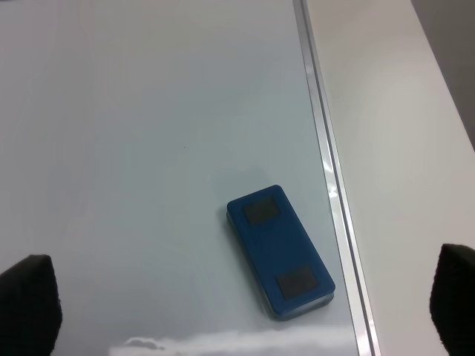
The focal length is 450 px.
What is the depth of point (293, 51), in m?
0.566
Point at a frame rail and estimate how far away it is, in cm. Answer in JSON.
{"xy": [326, 170], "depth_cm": 46.6}
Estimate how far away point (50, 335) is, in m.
0.112
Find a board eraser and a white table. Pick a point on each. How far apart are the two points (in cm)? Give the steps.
Board eraser: pixel (281, 251), depth ~ 38.1 cm
White table: pixel (401, 148), depth ~ 48.3 cm
Gap across the image ~ 16.5 cm
Depth gap = 48.3 - 38.1 = 10.2 cm
Distance = sqrt(gap across the image**2 + depth gap**2) = sqrt(16.5**2 + 10.2**2) = 19.4 cm
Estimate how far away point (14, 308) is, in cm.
9.6
